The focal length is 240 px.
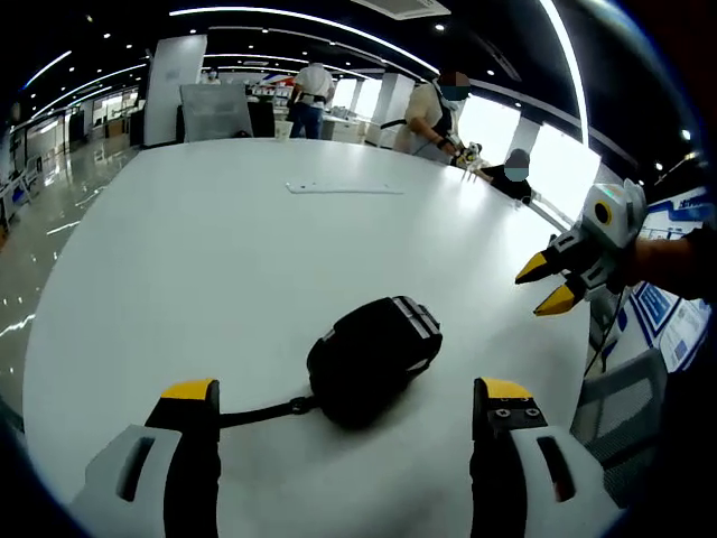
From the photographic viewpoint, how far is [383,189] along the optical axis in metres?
0.581

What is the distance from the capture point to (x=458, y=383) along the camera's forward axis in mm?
201

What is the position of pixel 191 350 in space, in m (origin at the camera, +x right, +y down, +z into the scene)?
(-0.137, 0.065, 0.159)

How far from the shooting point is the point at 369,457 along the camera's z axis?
0.135 meters

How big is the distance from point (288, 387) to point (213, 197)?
14.16 inches

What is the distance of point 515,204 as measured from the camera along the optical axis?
48.33 inches

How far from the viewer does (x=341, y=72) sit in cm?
515.7

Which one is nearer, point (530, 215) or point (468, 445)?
point (468, 445)

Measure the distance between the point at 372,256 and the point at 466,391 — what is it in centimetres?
21.5

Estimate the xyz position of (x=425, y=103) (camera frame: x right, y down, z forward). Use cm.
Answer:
(50.2, -117.5, 127.9)

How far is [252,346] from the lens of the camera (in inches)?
7.19

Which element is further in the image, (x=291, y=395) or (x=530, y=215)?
(x=530, y=215)

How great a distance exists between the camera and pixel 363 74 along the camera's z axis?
4.979m

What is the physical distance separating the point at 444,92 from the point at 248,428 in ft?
6.105

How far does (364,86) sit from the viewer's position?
16.904ft

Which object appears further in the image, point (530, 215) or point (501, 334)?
point (530, 215)

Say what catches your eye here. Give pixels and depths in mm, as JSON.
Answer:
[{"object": "black tape measure", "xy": [375, 356], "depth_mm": 117}, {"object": "white table", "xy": [225, 248], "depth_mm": 267}]

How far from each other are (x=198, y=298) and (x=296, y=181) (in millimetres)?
373
